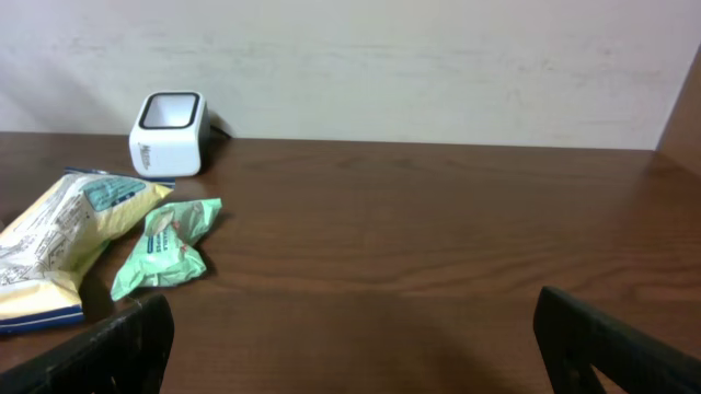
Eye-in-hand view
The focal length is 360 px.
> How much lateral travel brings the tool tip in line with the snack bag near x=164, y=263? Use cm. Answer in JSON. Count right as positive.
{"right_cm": -15.7}
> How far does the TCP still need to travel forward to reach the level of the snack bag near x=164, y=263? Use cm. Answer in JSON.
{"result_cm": 17.8}
